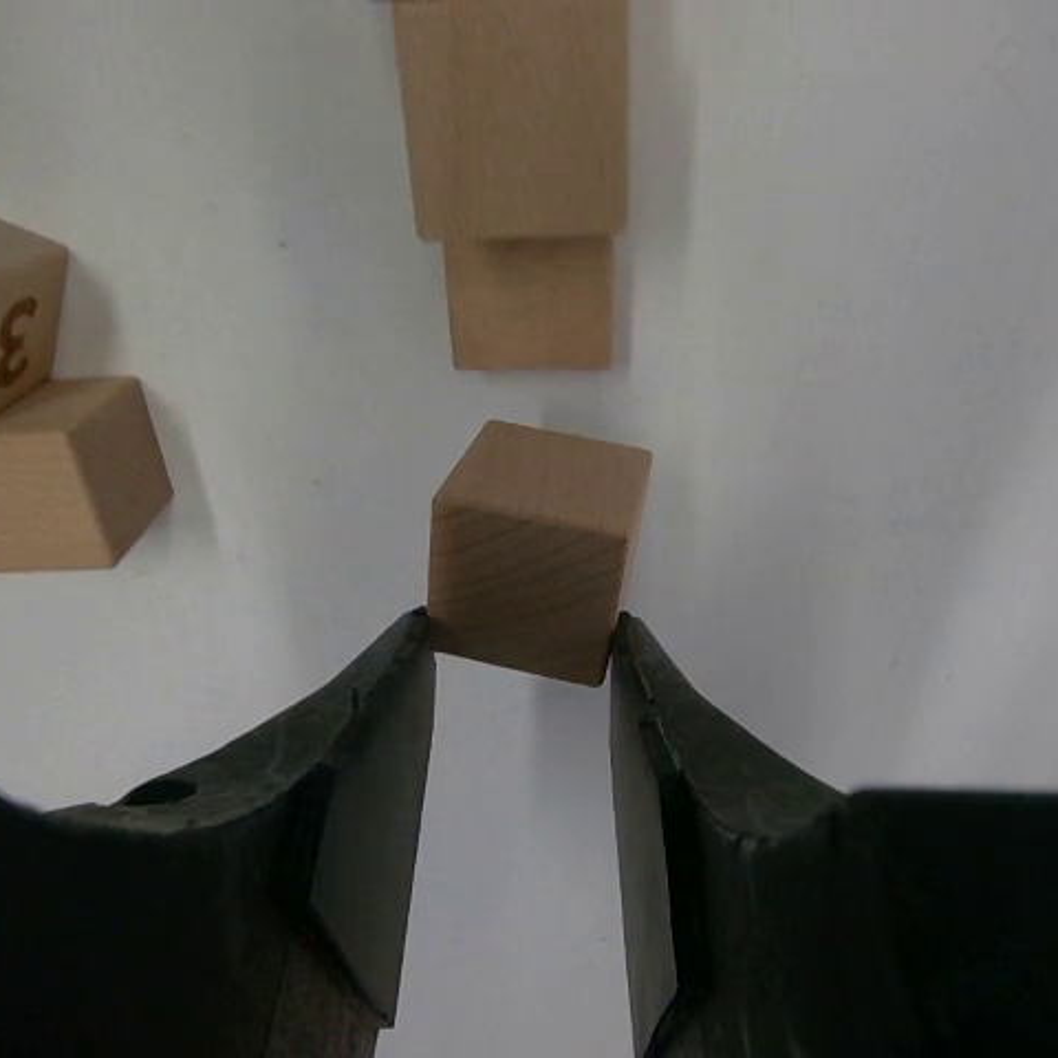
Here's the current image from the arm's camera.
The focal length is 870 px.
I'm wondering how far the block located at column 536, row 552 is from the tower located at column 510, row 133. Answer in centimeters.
5.8cm
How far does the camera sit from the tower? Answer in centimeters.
11.3cm
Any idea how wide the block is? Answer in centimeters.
3.0cm
